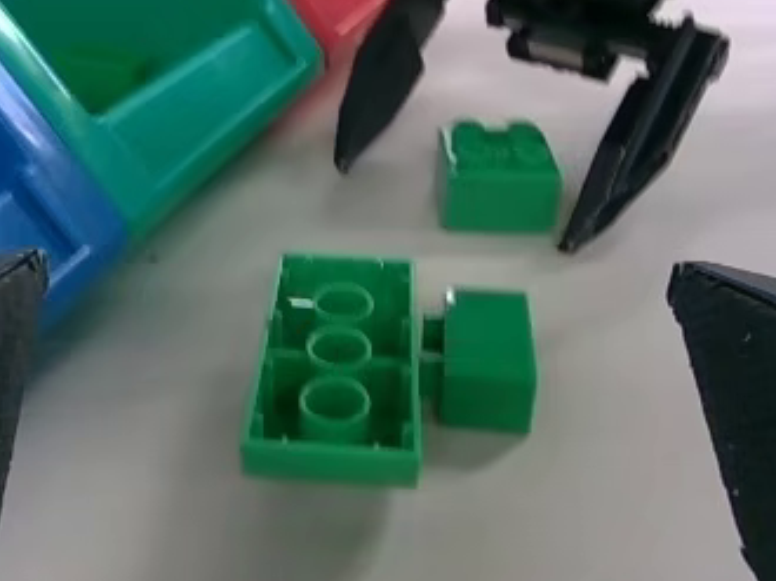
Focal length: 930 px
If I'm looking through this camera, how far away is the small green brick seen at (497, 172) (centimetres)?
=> 25.7 centimetres
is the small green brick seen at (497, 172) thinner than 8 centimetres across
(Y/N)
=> Y
